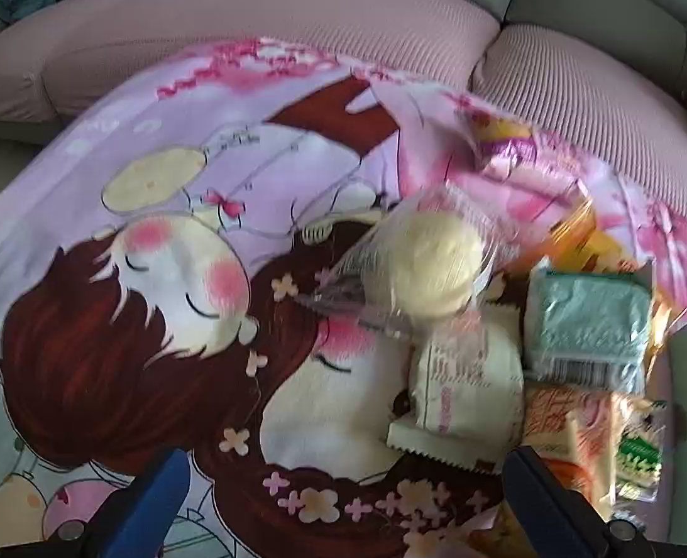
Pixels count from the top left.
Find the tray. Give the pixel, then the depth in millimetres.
The camera can't see the tray from here.

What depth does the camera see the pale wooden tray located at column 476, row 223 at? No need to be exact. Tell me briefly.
I can't tell, because I don't see any pale wooden tray.

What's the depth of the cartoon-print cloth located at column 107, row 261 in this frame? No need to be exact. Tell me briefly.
182 mm or so.

